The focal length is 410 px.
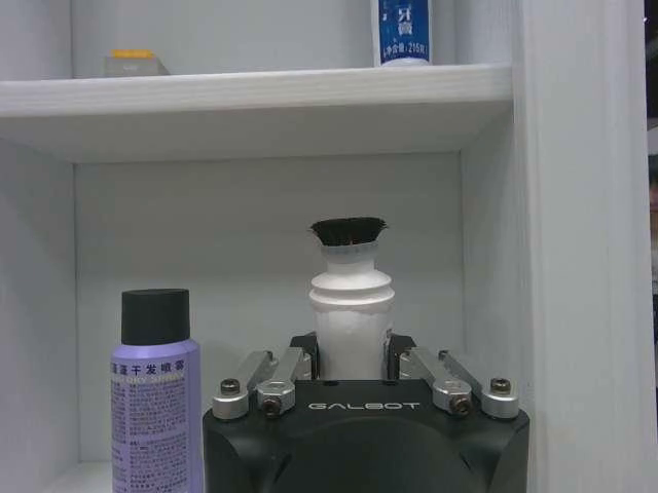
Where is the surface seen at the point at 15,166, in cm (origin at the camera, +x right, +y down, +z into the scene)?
(-17.7, -4.8, 22.5)

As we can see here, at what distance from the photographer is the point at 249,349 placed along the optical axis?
10.93 inches

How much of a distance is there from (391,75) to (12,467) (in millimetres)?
283

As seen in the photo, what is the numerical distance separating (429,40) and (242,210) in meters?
0.16

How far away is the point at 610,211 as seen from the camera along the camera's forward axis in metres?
0.16

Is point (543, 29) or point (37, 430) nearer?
point (543, 29)

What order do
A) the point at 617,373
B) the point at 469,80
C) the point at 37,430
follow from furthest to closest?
the point at 37,430
the point at 469,80
the point at 617,373

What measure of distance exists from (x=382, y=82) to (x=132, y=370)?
183mm

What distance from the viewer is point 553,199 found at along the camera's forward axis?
6.28 inches

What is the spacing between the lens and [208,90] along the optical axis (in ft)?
0.60

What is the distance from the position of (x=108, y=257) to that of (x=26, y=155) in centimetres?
7.9

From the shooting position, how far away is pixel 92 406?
27.7 centimetres

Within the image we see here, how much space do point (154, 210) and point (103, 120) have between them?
0.299ft

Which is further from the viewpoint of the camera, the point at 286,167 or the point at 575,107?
the point at 286,167

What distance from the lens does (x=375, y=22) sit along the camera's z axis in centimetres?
23.4

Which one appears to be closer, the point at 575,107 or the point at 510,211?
the point at 575,107

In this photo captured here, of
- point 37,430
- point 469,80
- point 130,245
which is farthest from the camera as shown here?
point 130,245

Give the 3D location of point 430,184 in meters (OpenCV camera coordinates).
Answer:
(0.067, -0.046, 0.273)

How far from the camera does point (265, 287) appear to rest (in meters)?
0.28

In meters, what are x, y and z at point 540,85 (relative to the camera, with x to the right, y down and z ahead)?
(0.085, -0.067, 0.162)

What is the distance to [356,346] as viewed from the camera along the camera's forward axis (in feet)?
0.61

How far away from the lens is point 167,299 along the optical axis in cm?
20.8
